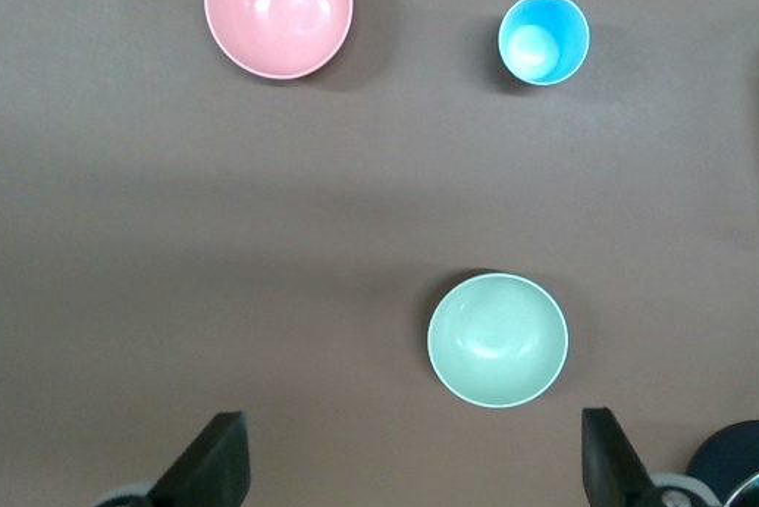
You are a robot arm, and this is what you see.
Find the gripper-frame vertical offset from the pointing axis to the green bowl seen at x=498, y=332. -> down by 119 mm
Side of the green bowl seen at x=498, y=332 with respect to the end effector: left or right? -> right
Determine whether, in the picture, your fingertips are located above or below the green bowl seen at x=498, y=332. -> below
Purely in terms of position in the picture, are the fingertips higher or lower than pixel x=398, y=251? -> lower
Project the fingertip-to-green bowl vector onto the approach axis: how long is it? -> 420 mm
